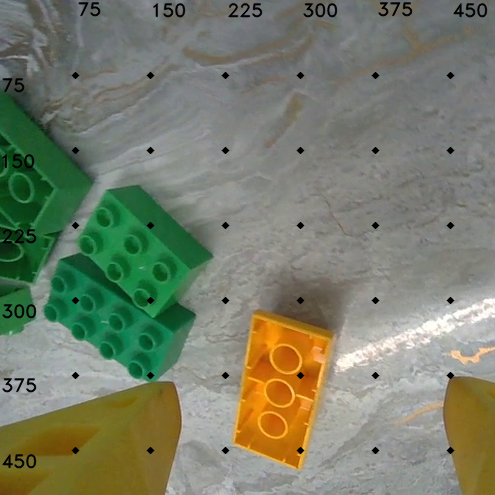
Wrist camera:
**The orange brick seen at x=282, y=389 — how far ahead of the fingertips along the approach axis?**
5.4 cm

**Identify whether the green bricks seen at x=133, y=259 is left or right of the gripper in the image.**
left

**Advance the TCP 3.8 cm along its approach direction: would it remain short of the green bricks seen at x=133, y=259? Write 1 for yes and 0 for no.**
1

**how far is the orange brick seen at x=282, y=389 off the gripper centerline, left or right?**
1.2 cm to the left

